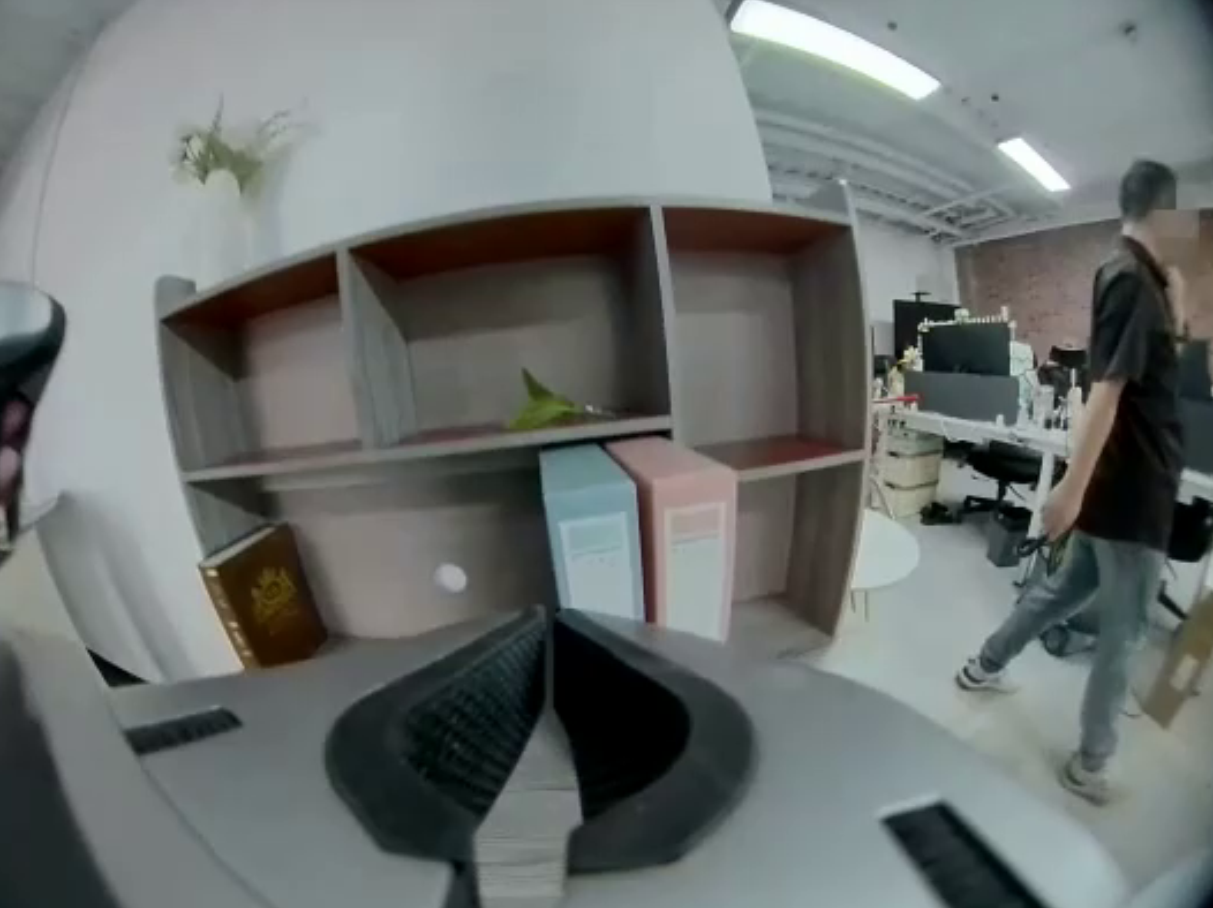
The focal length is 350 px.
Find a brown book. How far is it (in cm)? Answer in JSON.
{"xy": [268, 595], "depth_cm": 38.6}
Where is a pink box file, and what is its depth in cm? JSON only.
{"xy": [688, 533], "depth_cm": 21.3}
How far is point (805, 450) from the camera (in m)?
0.375
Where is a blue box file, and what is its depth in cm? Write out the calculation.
Location: (593, 533)
Endpoints: (549, 539), (636, 528)
Apparent size = sqrt((636 - 549)**2 + (539 - 528)**2) = 88 px
Real size ~ 5.3 cm
Depth = focal length * real size / apparent size = 350 * 5.3 / 88 = 21.1 cm
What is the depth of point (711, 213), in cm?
29.6
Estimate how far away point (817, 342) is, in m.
0.389
